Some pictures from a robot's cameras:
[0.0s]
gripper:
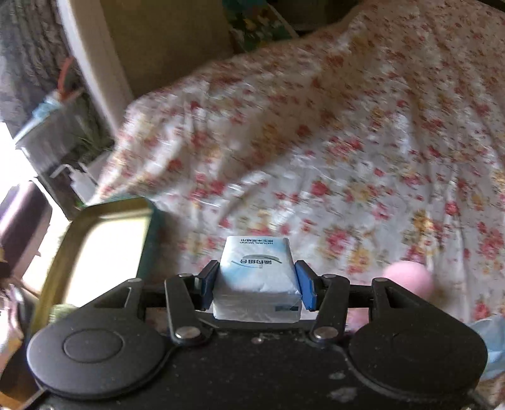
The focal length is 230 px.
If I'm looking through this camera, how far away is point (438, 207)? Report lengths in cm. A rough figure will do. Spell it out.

twenty-three centimetres

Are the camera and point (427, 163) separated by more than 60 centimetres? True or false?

false

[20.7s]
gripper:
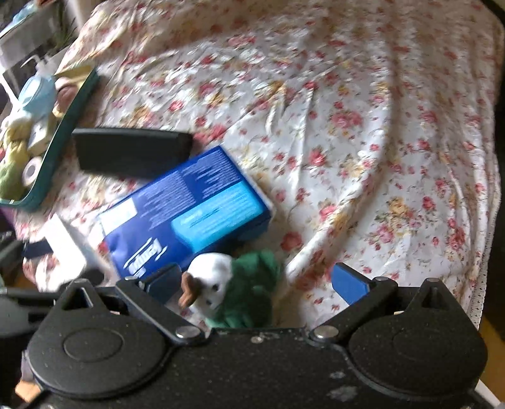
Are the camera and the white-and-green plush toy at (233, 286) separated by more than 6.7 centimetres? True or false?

true

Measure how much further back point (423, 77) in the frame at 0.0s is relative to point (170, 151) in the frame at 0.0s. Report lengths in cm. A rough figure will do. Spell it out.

six centimetres

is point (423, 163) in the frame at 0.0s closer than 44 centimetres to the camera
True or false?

true

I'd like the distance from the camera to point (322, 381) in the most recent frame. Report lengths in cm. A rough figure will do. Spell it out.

four centimetres

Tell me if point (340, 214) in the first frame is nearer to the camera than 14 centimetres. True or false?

false

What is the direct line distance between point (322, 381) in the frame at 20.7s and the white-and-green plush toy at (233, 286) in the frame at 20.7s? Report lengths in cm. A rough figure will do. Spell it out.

thirteen centimetres

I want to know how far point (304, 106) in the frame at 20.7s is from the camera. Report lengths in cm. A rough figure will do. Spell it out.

thirty-one centimetres

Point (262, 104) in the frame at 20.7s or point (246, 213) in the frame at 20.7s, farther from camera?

point (262, 104) in the frame at 20.7s

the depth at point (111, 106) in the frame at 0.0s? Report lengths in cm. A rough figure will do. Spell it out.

forty-one centimetres

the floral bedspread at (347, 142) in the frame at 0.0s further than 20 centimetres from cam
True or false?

true

